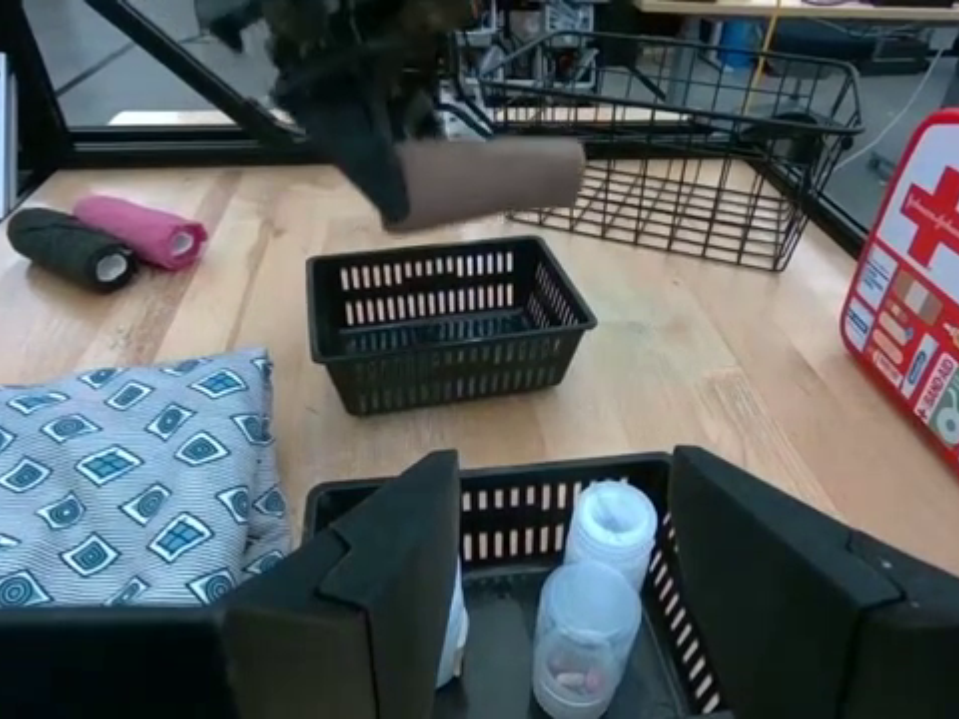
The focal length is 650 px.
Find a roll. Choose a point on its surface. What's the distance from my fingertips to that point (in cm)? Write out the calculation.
Where the fingertips would meet: at (567, 480), depth ~ 10.9 cm
Roll: at (68, 248), depth ~ 45.6 cm
Forward = object depth - fingertip depth = 45.6 - 10.9 = 34.7 cm
Right of the fingertips ~ -31.9 cm
Down from the fingertips ~ -10.4 cm
Total distance = sqrt(forward**2 + right**2 + down**2) = sqrt(34.7**2 + (-31.9)**2 + (-10.4)**2) = 48.3 cm
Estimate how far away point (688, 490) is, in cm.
9.7
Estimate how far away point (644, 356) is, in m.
0.43
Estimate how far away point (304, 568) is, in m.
0.07
